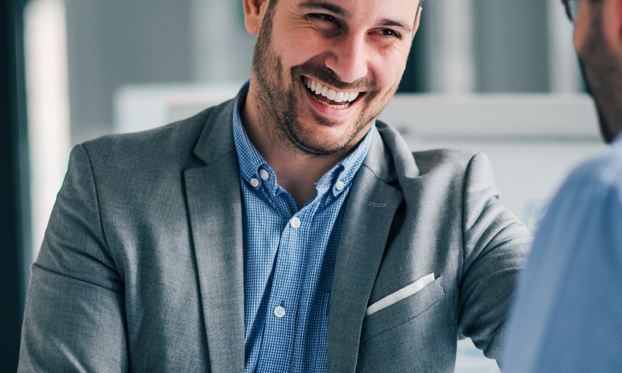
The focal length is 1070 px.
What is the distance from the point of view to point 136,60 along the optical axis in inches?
146

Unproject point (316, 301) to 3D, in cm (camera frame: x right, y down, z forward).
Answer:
(1, 15, 141)

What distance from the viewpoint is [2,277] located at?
2.78 metres

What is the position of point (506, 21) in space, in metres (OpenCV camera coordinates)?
(0.56, -0.47, 3.11)

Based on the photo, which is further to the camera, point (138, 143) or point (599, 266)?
point (138, 143)

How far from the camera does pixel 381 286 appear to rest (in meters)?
1.38

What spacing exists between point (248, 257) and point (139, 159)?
0.20 metres

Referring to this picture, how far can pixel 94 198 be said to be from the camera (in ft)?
4.60

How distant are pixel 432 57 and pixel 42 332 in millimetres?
1879

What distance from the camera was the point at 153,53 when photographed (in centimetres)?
367

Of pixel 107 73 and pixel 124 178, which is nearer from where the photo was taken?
pixel 124 178

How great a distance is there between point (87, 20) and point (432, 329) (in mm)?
2815

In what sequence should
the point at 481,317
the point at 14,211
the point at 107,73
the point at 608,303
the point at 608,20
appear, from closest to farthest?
the point at 608,303, the point at 608,20, the point at 481,317, the point at 14,211, the point at 107,73

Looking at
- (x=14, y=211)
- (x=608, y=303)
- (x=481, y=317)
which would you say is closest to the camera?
(x=608, y=303)

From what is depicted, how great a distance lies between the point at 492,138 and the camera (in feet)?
7.79

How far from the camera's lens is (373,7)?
1422mm

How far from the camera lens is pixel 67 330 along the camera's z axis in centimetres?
133

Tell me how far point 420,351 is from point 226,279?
27 centimetres

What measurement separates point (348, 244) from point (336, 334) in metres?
0.12

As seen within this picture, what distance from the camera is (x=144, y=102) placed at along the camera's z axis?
10.9ft

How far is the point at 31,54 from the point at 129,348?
10.3 ft

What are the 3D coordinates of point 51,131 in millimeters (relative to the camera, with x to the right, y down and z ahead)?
(-1095, -235, 4507)

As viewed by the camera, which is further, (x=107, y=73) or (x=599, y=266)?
(x=107, y=73)
